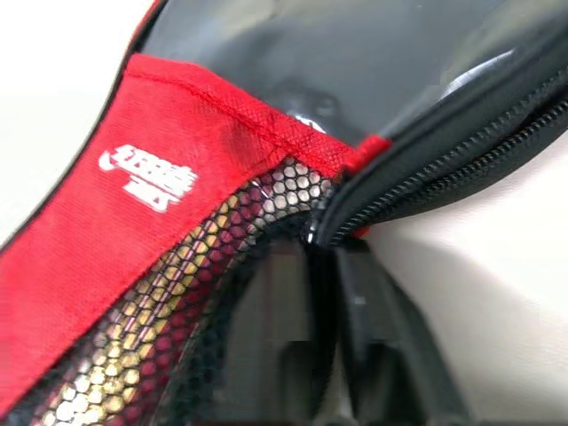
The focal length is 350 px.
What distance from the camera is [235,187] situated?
98 millimetres

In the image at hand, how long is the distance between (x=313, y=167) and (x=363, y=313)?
44 millimetres

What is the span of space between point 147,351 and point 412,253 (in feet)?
0.24

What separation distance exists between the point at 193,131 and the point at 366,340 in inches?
3.10

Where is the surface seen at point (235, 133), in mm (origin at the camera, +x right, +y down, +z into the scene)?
(-13, -24, 104)

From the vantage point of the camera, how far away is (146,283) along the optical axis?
0.09 meters

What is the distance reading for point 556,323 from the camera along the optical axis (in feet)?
0.27

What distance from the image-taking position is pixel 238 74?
0.12m

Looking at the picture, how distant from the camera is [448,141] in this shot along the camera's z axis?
0.08m

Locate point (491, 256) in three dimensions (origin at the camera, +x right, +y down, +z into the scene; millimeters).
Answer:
(56, 12, 91)

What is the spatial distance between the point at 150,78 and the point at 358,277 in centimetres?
10.1

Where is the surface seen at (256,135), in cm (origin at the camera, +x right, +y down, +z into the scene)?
(-0.7, -2.3, 10.3)

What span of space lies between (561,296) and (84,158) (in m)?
0.15

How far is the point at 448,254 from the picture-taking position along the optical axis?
0.09m

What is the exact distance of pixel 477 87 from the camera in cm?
7.8

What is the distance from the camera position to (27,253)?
0.360ft

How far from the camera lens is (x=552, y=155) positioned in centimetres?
9.0

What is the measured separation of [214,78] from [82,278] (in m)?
0.07
